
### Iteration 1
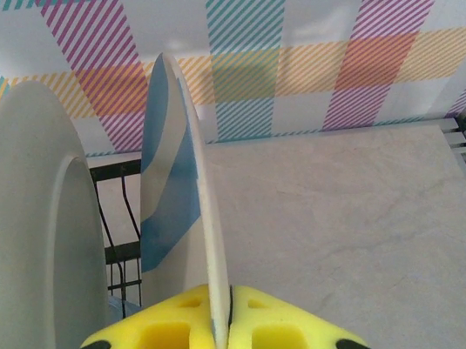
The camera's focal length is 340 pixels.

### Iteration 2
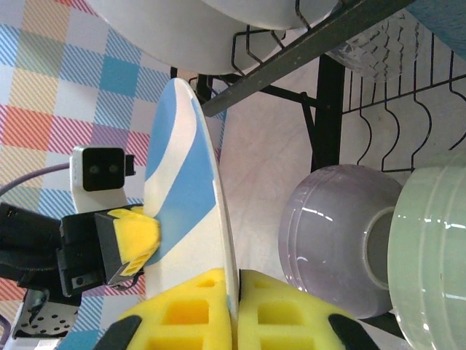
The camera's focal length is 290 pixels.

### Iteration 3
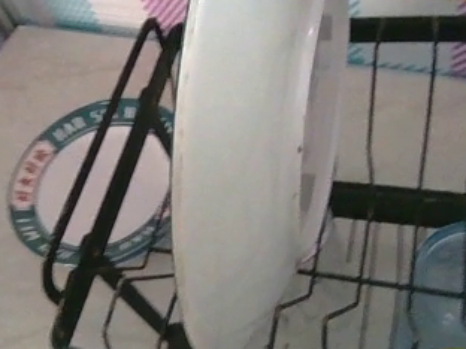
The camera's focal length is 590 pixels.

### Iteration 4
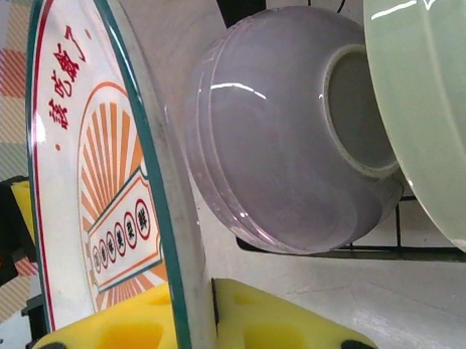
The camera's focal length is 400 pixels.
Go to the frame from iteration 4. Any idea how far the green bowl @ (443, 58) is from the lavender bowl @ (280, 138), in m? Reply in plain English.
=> roughly 0.084 m
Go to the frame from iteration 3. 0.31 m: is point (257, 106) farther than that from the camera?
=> No.

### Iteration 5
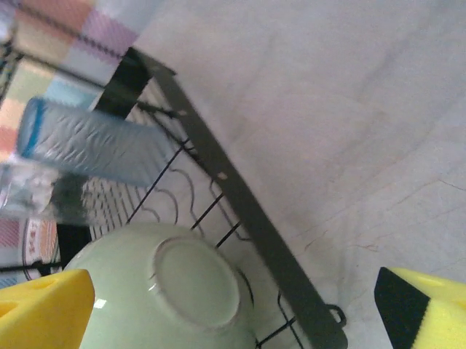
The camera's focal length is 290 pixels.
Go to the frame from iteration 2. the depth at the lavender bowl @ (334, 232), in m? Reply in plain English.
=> I'd say 0.239 m.

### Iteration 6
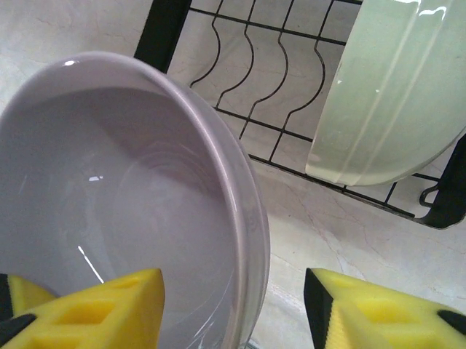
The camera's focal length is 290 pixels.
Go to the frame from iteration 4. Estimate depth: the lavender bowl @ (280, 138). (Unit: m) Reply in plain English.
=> Somewhere near 0.194 m.
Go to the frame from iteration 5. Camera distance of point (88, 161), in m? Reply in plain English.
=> Its depth is about 0.313 m.
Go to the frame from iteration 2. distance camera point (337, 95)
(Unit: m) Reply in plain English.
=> The camera is 0.405 m from point (337, 95).
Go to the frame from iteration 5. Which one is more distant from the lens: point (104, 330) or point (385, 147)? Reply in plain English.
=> Point (385, 147) is more distant.
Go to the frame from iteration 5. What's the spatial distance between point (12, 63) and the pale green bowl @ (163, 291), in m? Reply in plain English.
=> They're about 0.565 m apart.
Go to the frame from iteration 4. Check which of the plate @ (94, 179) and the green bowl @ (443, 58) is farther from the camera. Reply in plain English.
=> The farther one is the plate.
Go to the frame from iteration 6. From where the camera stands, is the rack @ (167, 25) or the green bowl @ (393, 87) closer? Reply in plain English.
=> The green bowl is closer to the camera.
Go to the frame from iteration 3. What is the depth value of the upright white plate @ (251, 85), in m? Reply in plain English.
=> Close to 0.166 m.
